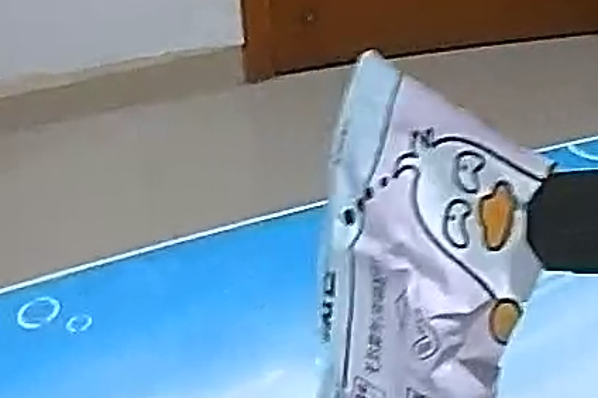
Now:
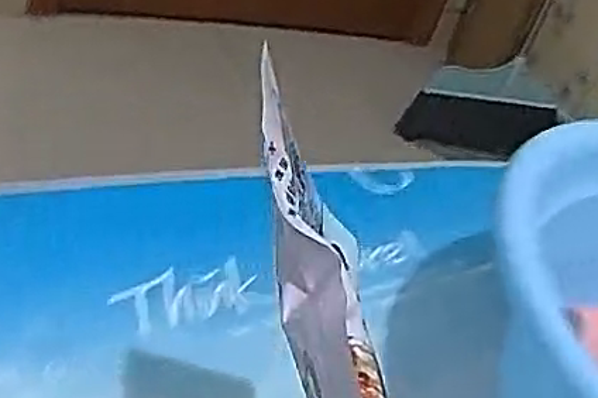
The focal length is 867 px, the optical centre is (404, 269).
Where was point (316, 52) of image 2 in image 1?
[533, 59]
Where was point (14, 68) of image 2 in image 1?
[246, 135]
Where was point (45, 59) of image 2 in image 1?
[274, 121]
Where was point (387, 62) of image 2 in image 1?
out of view
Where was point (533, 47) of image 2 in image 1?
out of view
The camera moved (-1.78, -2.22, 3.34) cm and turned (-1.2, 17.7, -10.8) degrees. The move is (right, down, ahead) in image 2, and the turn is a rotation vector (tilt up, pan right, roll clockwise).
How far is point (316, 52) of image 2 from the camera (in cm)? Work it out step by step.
Match in image 1: (533, 59)
Lens distortion: too large to triangulate
Depth ≈ 174.7 cm
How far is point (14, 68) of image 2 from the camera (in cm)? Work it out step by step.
Match in image 1: (246, 135)
Lens distortion: too large to triangulate
Depth ≈ 133.4 cm
